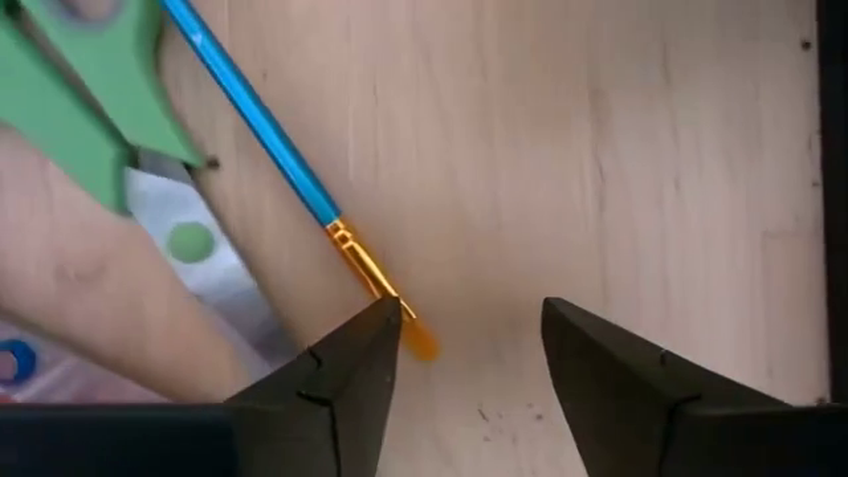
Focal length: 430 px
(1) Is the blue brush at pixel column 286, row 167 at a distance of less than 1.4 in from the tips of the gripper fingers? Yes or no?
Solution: No.
